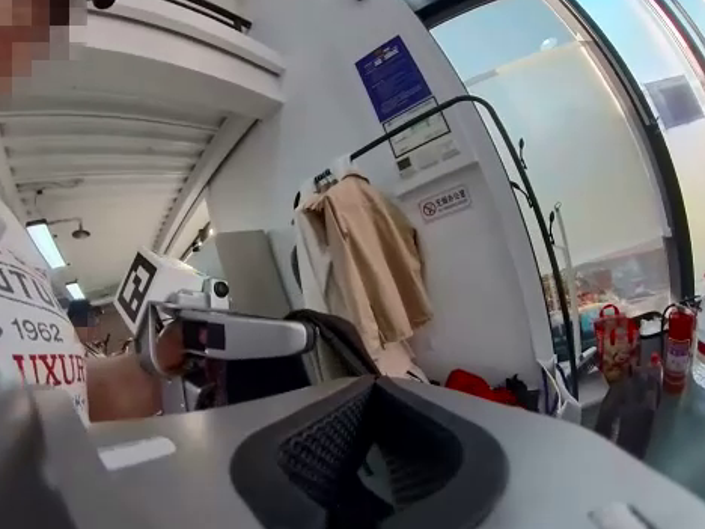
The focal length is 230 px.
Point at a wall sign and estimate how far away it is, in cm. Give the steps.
Position in the image: (451, 201)
Opposite edges: (421, 212), (469, 194)
Apparent size = √((469 − 421)² + (212 − 194)²) = 51 px
Actual size ≈ 25.1 cm
Depth = focal length × actual size ÷ apparent size = 230 × 25.1 ÷ 51 = 113.2 cm
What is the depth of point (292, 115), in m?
1.35
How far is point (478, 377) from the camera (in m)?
1.02
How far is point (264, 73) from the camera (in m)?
1.26
